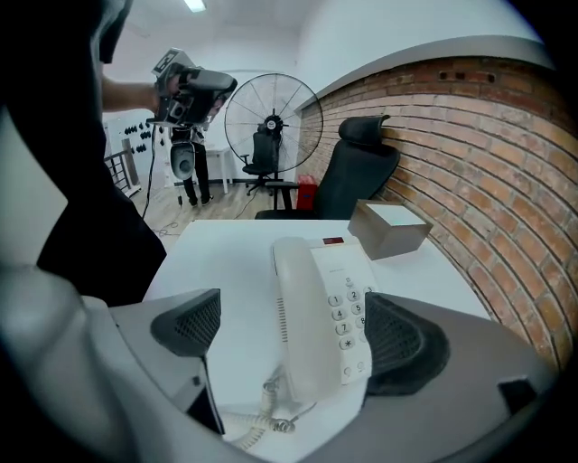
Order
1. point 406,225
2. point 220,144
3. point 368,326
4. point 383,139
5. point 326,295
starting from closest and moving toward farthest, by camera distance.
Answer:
point 368,326 → point 326,295 → point 406,225 → point 383,139 → point 220,144

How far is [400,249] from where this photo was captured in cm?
30.7

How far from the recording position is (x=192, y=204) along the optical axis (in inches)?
73.20

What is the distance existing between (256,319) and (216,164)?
112.79 inches

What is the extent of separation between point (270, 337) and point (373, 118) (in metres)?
0.842

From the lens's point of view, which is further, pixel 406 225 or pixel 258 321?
pixel 406 225

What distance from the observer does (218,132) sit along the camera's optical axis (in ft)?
6.751

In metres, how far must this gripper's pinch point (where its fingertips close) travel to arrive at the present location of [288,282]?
0.058

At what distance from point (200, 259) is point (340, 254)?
280 millimetres

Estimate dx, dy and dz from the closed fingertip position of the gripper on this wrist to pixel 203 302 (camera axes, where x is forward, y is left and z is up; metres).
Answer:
(-0.045, 0.039, 0.013)

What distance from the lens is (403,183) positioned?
51.0 cm

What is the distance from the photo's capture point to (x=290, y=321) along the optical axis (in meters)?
0.133

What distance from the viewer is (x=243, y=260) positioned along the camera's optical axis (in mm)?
274

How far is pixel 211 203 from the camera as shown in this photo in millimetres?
2018

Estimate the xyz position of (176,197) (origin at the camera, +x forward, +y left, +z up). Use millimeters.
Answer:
(2089, 2100, 550)

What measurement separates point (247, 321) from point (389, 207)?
435mm

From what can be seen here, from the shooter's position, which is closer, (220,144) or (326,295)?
(326,295)

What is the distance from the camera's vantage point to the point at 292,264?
17.9cm

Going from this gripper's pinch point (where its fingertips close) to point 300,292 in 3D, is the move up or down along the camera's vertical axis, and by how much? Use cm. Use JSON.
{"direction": "down", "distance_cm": 2.6}

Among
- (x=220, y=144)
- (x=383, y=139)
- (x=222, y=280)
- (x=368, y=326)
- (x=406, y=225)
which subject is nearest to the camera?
(x=368, y=326)

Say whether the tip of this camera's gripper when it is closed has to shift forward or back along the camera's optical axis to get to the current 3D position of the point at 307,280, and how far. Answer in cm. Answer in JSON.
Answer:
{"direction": "forward", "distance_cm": 6.3}

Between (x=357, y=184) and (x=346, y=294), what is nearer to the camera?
(x=346, y=294)

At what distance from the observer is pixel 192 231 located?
321 mm

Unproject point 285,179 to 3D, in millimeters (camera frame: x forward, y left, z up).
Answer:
(2826, 87, 1017)

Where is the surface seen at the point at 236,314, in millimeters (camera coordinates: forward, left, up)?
(184, 83, -135)

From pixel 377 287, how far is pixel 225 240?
327 millimetres

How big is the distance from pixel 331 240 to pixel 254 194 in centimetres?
229.5
